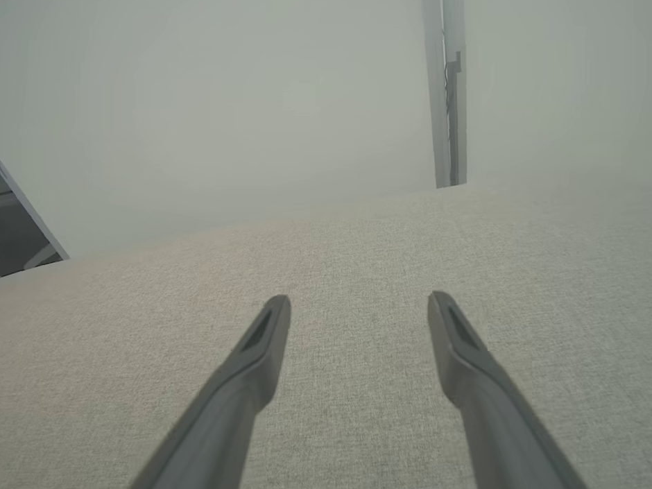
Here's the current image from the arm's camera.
From this vantage point, how far off is pixel column 109, row 169?
Estimated at 0.744 metres.
How much further from the camera does pixel column 84, row 301 appear to be than pixel column 413, row 293?
Pixel column 84, row 301 sits 0.126 metres further back.
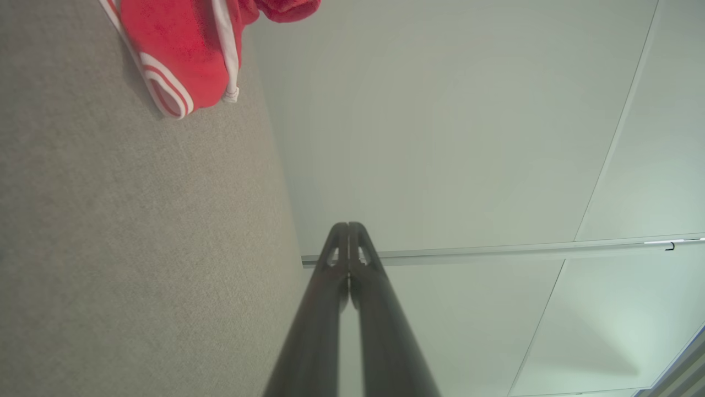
From this vantage point, how far off is the garment at pixel column 182, row 50?
Estimated at 0.181 metres.
How much further from the camera does pixel column 237, row 35 appear to be than pixel column 142, row 32?
Pixel column 237, row 35 sits 0.055 metres further back.
